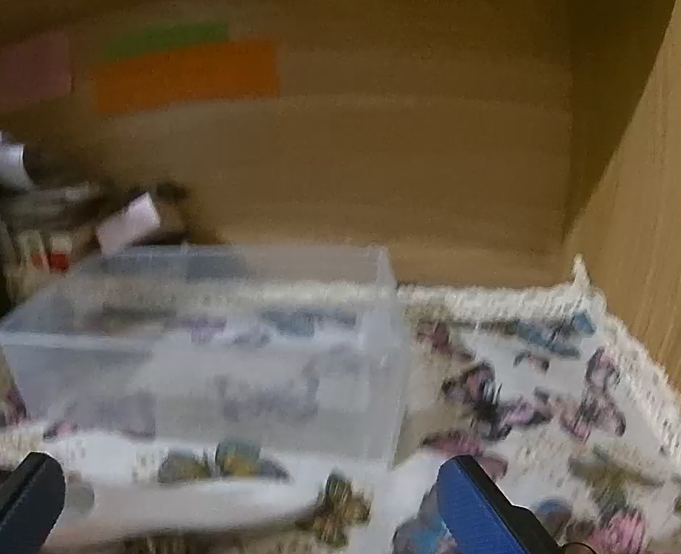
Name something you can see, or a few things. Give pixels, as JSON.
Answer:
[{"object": "clear bin", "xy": [232, 340]}]

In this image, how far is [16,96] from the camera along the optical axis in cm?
41.2

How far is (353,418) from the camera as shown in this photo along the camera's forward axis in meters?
0.23

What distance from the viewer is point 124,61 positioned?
1.341ft

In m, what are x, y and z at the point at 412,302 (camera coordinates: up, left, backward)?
(-0.022, -0.069, -0.422)

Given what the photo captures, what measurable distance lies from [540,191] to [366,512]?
38.5 centimetres

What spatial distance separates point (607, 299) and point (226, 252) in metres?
0.34

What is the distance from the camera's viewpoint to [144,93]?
0.42 meters

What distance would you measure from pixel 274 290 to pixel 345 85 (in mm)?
218

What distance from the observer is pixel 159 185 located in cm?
42.1

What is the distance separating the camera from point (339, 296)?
0.43m

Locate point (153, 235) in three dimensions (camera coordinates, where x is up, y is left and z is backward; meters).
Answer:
(0.046, 0.186, -0.425)

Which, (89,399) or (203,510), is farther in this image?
(89,399)

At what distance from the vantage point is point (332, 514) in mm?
206

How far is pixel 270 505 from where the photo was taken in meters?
0.19

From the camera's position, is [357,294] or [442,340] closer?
[442,340]

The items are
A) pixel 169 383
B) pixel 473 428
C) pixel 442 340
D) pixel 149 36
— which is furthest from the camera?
pixel 149 36

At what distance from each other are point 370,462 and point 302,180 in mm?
308
